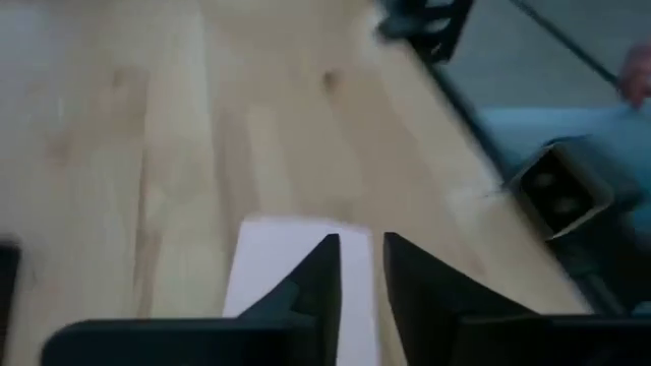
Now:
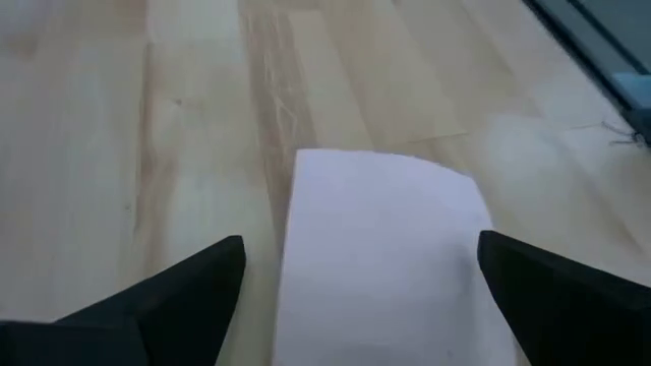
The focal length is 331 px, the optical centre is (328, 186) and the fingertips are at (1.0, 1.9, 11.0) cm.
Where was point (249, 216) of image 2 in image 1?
[210, 274]
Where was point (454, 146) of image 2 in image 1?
[357, 205]
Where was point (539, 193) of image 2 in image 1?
[419, 241]
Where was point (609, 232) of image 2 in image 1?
[468, 267]
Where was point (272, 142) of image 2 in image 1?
[228, 215]
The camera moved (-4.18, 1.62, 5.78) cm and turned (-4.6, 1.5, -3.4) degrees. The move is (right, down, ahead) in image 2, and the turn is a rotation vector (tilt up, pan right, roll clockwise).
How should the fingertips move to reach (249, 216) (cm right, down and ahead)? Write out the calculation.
Match in image 1: (210, 274)
Lens distortion: small
Without the rotation = (210, 274) rotated by (4.6, -1.5, 3.4) degrees = (198, 240)
Disparity in x = 198 - 249 = -51 px
Pixels from centre = 198 - 328 = -130 px
Depth = (focal length * move right - pixels from centre * move ahead) / disparity = (331 * (-4.18) - (-130) * 5.78) / (-51) = (-1383.58 - (-751.4)) / (-51) = -632.18 / (-51) = 12.4 cm
Right of the camera = (x - centre x) * depth / focal length = (249 - 328) * 12.4 / 331 = -3.0 cm
Down from the camera = (y - centre y) * depth / focal length = (216 - 186) * 12.4 / 331 = 1.1 cm
From the fingertips = (right, down, depth) - fingertips = (-3.0, 1.1, 12.4) - (1.0, 1.9, 11.0) = (-4.0, -0.8, 1.4) cm
Between the fingers? no
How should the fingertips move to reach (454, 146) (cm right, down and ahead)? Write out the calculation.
Match in image 1: (357, 205)
Lens distortion: small
Without the rotation = (357, 205) rotated by (4.6, -1.5, 3.4) degrees = (348, 180)
Disparity in x = 348 - 454 = -106 px
Pixels from centre = 348 - 328 = 20 px
Depth = (focal length * move right - pixels from centre * move ahead) / disparity = (331 * (-4.18) - 20 * 5.78) / (-106) = (-1383.58 - 115.6) / (-106) = -1499.18 / (-106) = 14.1 cm
Right of the camera = (x - centre x) * depth / focal length = (454 - 328) * 14.1 / 331 = 5.4 cm
Down from the camera = (y - centre y) * depth / focal length = (146 - 186) * 14.1 / 331 = -1.7 cm
From the fingertips = (right, down, depth) - fingertips = (5.4, -1.7, 14.1) - (1.0, 1.9, 11.0) = (4.4, -3.6, 3.1) cm
Between the fingers? no
